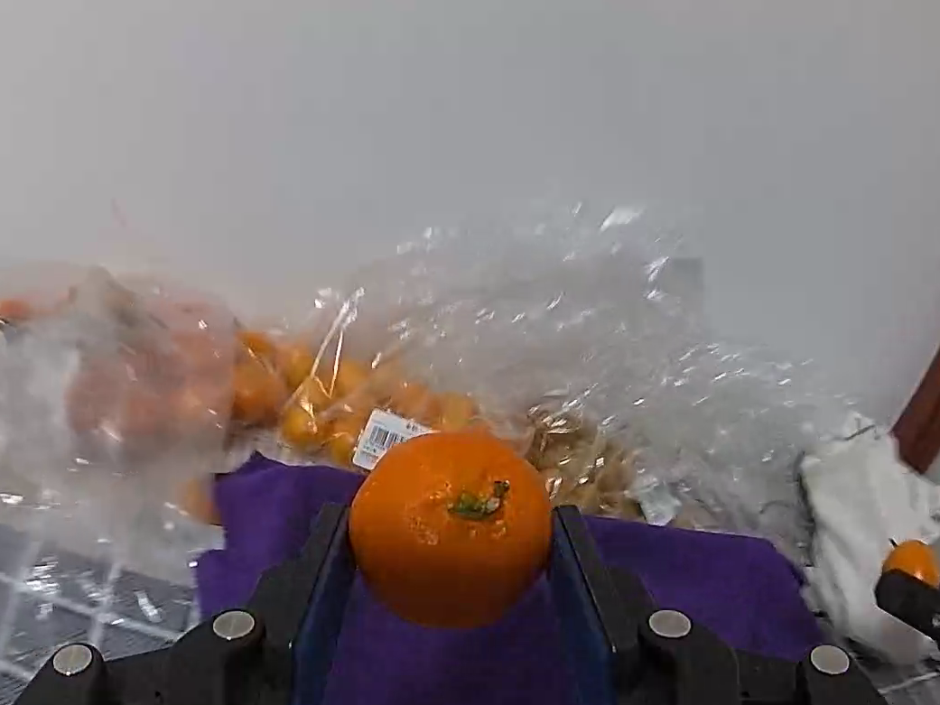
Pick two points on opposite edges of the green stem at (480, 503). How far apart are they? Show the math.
True size ≈ 1.1 cm
Endpoints: (450, 513), (504, 496)
Size in the image = √((504 - 450)² + (513 - 496)²) = 57 px
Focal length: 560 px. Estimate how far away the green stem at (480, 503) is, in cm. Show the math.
Distance from the camera = focal length · true size / size in the image = 560 · 1.1 / 57 = 10.8 cm
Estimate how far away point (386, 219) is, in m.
0.366
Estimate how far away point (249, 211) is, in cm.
35.1
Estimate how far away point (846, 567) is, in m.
0.333
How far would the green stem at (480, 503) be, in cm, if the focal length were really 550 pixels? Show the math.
Distance from the camera = focal length · true size / size in the image = 550 · 1.1 / 57 = 10.6 cm
